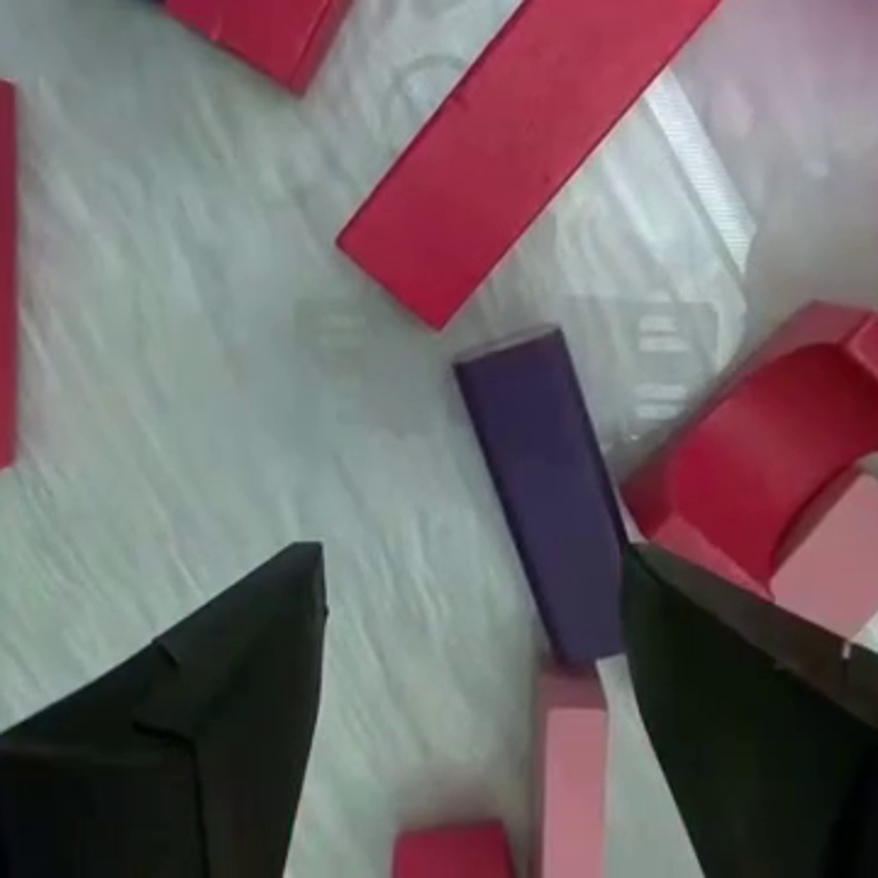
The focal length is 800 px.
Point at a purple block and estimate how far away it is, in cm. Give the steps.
Position in the image: (520, 391)
Edge pixels: (504, 342), (614, 655)
Apparent size = √((614 - 504)² + (655 - 342)²) = 332 px
Actual size ≈ 7.5 cm
Depth = focal length × actual size / apparent size = 800 × 7.5 / 332 = 18.1 cm
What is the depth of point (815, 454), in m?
0.17
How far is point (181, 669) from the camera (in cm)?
6.8
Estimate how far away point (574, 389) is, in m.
0.17
